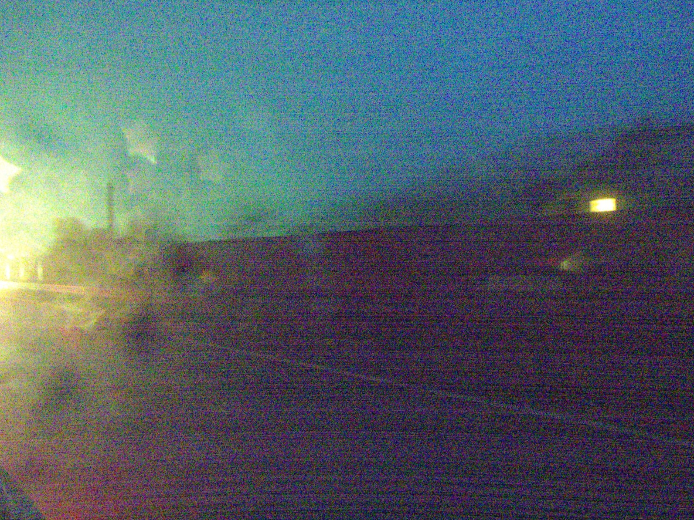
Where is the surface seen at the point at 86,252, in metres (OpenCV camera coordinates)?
(-10.21, -0.27, 16.92)

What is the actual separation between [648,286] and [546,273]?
4.08 feet

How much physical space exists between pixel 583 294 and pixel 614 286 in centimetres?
39

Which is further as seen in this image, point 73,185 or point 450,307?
point 450,307

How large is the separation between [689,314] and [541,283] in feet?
5.61

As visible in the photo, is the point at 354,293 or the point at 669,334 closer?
the point at 669,334

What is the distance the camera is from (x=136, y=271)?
1385 centimetres

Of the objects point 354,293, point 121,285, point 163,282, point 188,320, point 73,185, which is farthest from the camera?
point 121,285

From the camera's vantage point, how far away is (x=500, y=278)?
269 inches

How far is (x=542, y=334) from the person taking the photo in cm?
541

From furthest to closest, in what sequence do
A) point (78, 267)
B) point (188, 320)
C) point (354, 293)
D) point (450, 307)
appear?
point (78, 267), point (188, 320), point (354, 293), point (450, 307)

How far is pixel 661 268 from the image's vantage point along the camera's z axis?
18.1 ft

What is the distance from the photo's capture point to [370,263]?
335 inches

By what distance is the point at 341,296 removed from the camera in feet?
29.5

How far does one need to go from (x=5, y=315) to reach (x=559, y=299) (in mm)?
16369

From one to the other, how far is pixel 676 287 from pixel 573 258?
3.95 ft

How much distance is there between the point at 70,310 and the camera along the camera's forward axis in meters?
16.5

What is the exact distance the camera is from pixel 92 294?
15142 mm

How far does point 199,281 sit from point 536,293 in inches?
368

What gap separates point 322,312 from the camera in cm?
796

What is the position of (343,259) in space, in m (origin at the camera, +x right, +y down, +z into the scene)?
(-0.07, -0.01, 8.95)

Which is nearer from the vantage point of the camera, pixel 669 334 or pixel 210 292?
pixel 669 334

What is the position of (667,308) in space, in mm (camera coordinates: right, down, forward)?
(3984, 592, 5476)
